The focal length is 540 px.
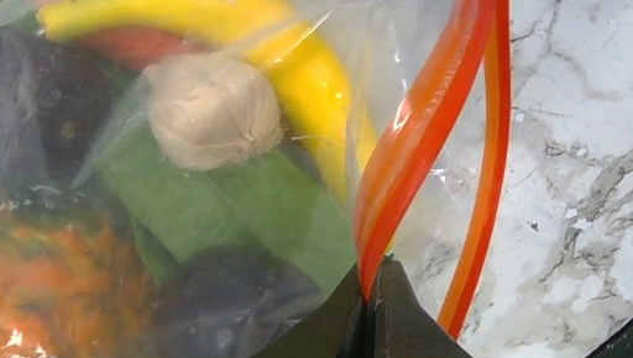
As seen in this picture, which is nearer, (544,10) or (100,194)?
(100,194)

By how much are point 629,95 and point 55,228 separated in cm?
31.6

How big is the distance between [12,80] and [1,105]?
0.039 ft

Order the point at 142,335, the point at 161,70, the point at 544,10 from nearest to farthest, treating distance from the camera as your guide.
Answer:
1. the point at 161,70
2. the point at 142,335
3. the point at 544,10

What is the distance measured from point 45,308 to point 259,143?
114 mm

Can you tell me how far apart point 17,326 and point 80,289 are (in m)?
0.029

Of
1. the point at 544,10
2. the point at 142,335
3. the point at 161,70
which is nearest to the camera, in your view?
the point at 161,70

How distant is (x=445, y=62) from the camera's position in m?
0.127

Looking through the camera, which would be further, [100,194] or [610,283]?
[610,283]

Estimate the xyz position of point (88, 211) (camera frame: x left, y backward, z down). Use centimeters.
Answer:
(9.6, -24.5, 1.4)

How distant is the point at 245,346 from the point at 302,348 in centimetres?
17.5

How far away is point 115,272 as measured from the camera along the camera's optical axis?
24.7 centimetres

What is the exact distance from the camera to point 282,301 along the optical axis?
25.3cm

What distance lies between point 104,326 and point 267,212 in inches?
3.38

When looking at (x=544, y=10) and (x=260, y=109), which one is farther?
(x=544, y=10)

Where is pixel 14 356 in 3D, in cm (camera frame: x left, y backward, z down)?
(12.6, -24.4, 7.5)

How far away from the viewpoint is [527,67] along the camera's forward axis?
11.84 inches

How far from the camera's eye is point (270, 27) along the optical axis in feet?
0.757

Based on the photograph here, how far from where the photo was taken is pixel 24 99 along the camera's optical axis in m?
0.246

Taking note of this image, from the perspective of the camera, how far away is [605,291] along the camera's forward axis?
310mm

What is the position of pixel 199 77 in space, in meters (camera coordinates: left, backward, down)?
(0.045, -0.225, -0.040)

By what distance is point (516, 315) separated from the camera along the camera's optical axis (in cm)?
30.7

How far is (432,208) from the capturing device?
30.1 centimetres
